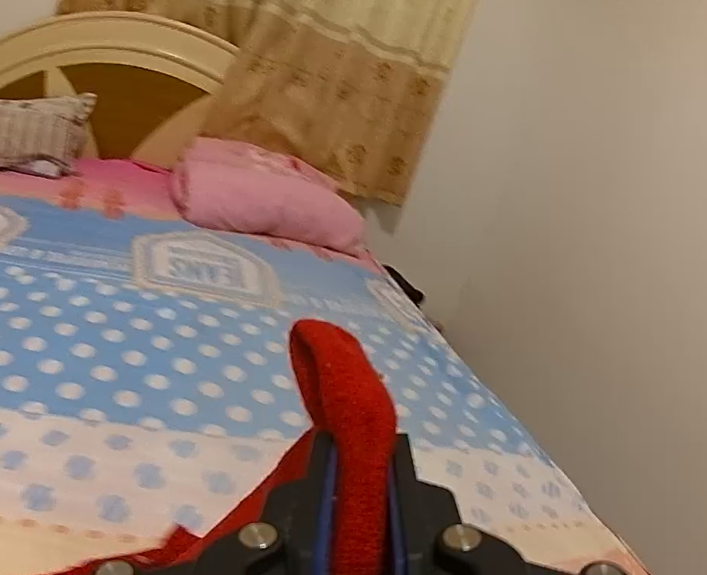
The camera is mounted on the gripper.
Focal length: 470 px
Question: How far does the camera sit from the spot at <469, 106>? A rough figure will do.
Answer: Around 74 inches.

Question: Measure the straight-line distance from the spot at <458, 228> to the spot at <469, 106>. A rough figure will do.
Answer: Around 22 inches.

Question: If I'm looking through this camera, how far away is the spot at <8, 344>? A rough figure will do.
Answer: Around 20 inches.

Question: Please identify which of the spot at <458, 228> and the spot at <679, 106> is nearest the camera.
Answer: The spot at <679, 106>.

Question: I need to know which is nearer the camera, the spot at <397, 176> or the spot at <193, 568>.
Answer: The spot at <193, 568>.

